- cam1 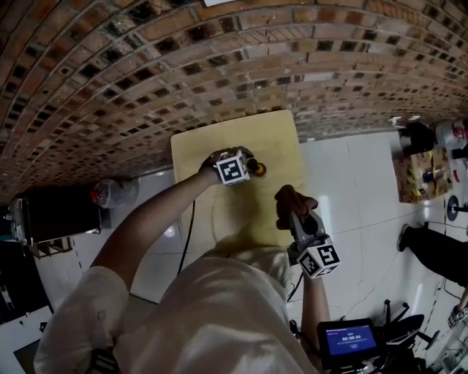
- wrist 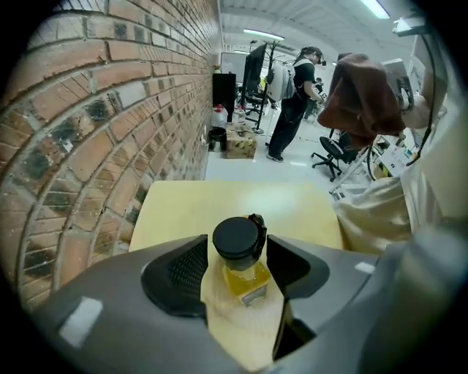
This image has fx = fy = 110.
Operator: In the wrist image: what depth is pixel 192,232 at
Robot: 240 millimeters
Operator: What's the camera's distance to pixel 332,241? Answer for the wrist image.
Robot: 234 millimeters
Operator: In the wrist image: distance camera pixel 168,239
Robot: 223 millimeters
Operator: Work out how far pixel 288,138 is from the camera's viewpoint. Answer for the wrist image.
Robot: 1389 millimeters
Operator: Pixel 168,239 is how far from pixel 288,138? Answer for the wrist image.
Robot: 1654 millimeters
